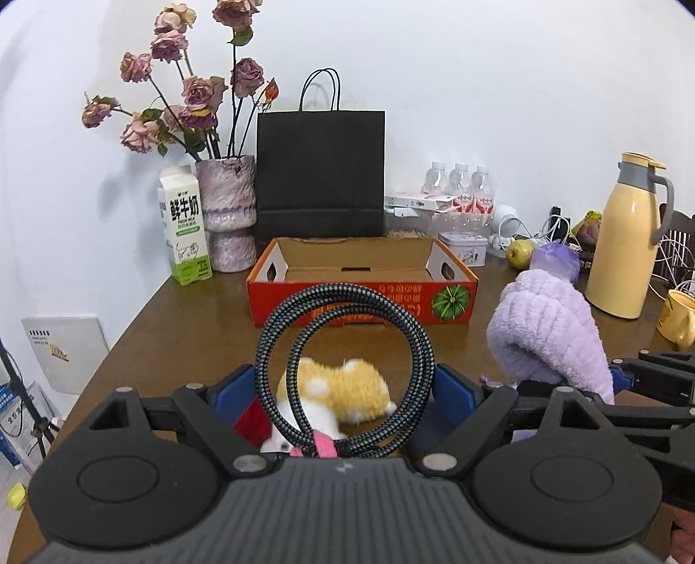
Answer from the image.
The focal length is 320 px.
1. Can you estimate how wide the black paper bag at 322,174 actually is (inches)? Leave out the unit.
10.1
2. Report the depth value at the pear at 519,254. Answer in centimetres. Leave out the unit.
65.0
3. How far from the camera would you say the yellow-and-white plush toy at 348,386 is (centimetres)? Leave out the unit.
27.4
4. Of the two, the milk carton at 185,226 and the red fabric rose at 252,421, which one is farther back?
milk carton
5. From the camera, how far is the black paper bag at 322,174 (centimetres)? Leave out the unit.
60.3
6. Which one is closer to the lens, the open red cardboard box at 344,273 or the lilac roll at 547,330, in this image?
lilac roll
